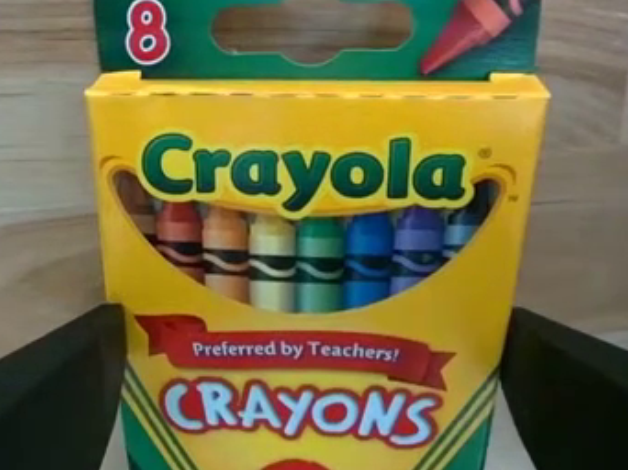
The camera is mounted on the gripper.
Operator: What is the distance that the fingertips are from the green-and-yellow crayon box at [307, 294]? Report lengths in cm. Leave out the unit.
Robot: 1.5
